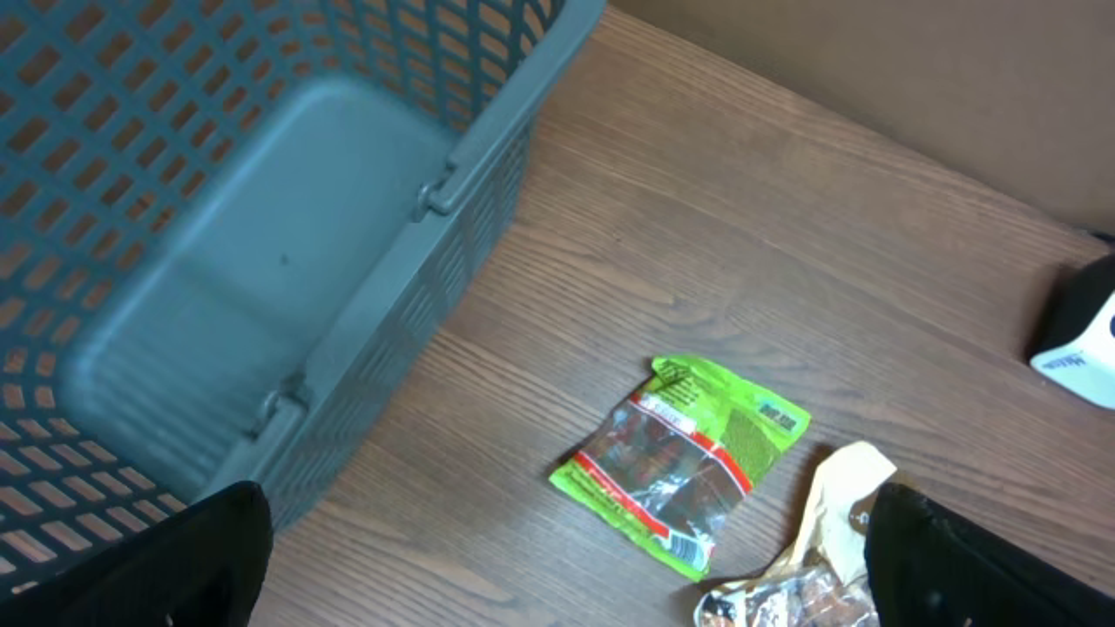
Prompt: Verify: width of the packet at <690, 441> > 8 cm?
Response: Yep.

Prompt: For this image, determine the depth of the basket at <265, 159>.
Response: Approximately 50.0 cm.

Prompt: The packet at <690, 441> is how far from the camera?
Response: Approximately 44.0 cm.

